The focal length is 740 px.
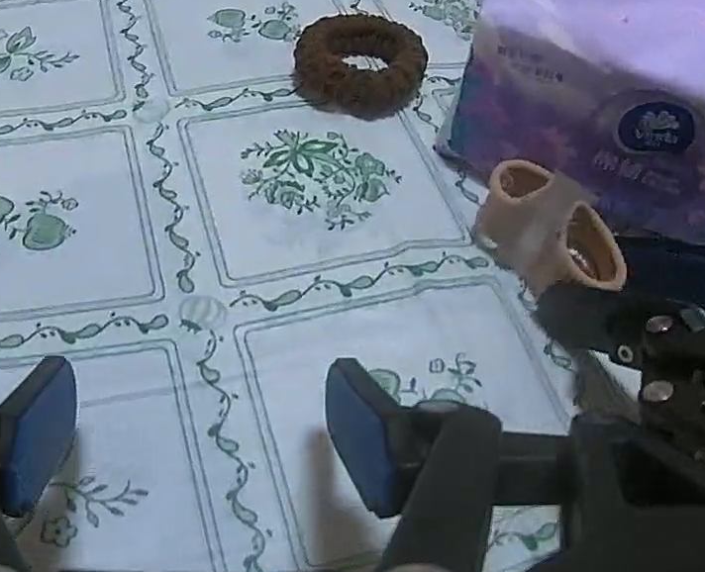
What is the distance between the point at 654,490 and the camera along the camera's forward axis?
0.087m

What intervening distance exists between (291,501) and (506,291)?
93 millimetres

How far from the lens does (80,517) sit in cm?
16.3

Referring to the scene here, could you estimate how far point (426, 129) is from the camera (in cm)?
26.3

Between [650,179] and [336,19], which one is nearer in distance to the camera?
[650,179]

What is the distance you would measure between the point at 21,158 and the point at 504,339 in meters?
0.164

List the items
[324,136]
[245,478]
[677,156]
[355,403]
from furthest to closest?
[324,136]
[677,156]
[245,478]
[355,403]

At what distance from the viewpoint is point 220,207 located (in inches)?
8.91

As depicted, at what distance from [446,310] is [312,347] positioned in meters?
0.042

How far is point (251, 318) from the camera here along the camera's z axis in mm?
205

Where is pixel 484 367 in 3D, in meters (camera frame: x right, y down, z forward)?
(0.038, 0.023, 0.207)

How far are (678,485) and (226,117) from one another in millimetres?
205

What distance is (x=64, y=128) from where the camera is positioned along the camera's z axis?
0.235 m

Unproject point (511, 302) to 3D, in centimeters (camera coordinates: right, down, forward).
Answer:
(4.9, 0.6, 22.2)

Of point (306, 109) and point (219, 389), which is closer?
point (219, 389)

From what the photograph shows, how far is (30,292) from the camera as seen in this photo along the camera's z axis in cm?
19.5

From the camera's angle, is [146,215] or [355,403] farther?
[146,215]

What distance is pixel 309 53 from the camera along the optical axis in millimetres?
254

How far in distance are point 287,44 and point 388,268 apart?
113 millimetres

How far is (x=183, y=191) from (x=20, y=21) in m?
0.119

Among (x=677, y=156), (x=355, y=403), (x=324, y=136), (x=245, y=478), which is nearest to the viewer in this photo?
(x=355, y=403)

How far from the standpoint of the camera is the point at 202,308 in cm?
20.3

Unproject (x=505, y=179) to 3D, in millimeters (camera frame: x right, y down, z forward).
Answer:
(48, -32, 226)
